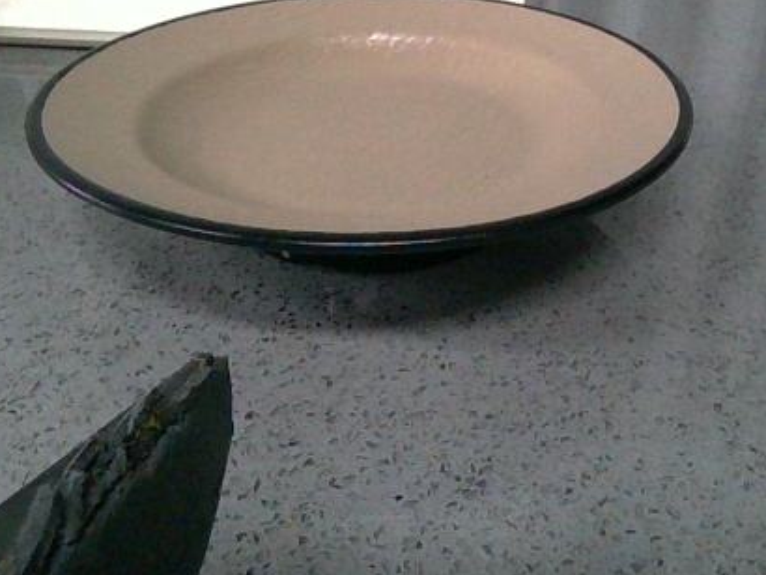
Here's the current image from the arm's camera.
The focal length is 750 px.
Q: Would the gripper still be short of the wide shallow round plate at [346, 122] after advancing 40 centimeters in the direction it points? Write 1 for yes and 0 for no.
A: 0
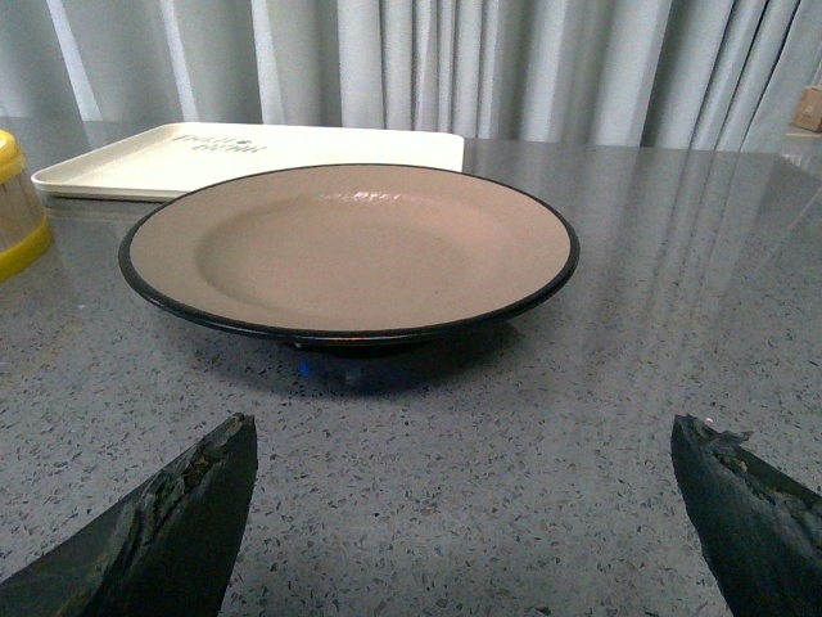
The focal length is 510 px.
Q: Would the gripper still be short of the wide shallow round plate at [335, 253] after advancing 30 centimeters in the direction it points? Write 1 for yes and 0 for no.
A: 0
